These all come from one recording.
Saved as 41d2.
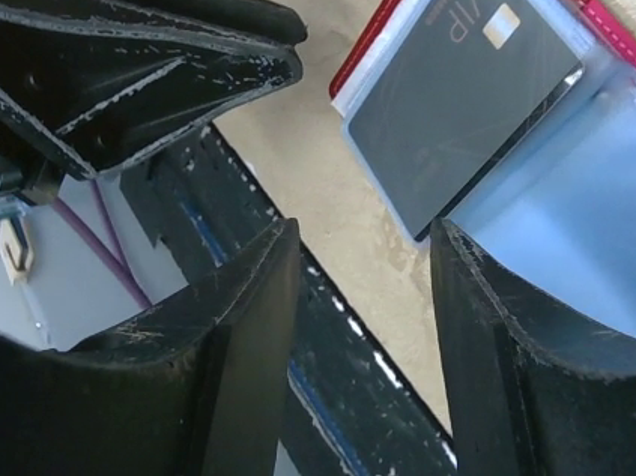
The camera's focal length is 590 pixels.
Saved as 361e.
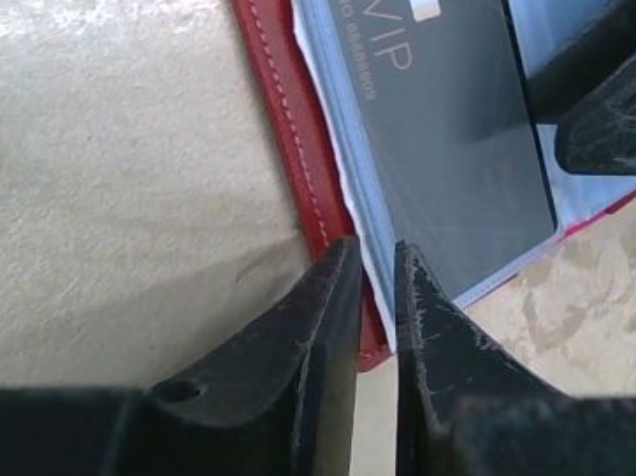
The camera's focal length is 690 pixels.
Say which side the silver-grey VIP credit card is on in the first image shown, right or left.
Right.

